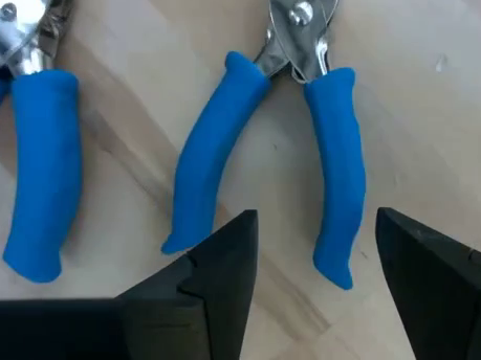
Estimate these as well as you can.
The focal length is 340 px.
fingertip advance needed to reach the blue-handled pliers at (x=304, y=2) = 3.5 centimetres.
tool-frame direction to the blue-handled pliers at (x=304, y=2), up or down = Up.
